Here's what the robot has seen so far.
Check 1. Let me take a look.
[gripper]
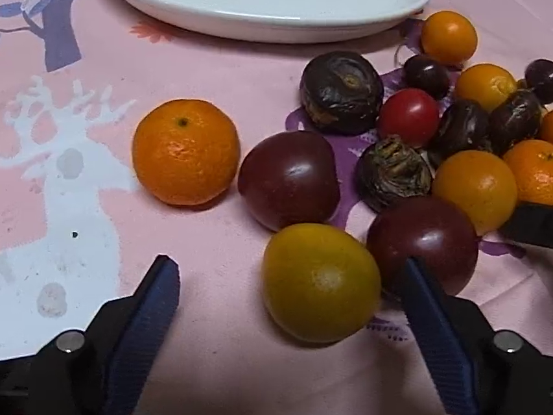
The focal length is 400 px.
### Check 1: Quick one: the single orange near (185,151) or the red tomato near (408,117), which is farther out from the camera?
the red tomato

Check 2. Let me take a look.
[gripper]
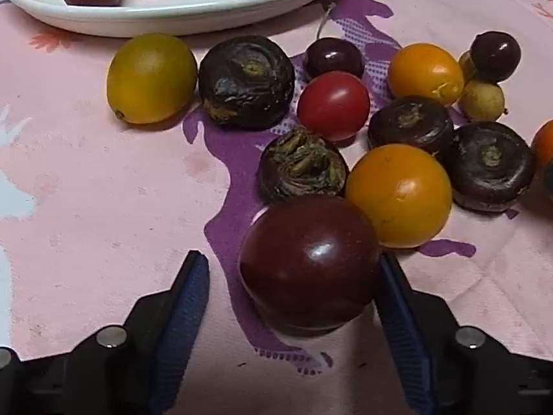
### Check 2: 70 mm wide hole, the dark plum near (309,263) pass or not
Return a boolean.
true

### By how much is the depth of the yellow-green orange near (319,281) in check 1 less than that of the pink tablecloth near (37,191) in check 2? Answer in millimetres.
26 mm

